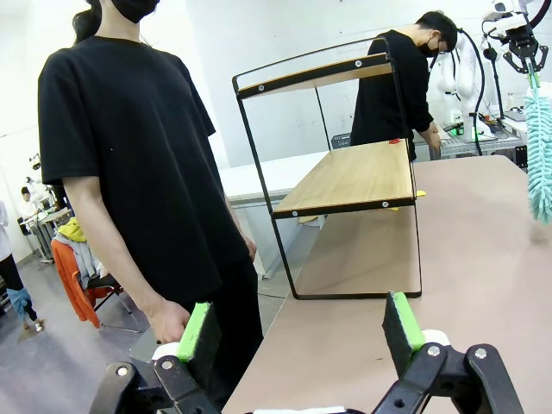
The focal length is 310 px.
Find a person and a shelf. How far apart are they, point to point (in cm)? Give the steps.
Person: at (130, 130), depth ≈ 53.7 cm
Shelf: at (354, 176), depth ≈ 51.4 cm
Gap in the image plane ≈ 41.9 cm
Depth gap = 53.7 - 51.4 = 2.3 cm
Straight-line distance = √(gap in the image plane² + depth gap²) = √(41.9² + 2.3²) = 42.0 cm
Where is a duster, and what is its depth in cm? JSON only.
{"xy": [540, 146], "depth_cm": 42.0}
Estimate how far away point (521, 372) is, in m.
0.236
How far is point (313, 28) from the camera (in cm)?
323.1
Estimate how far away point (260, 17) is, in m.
2.833
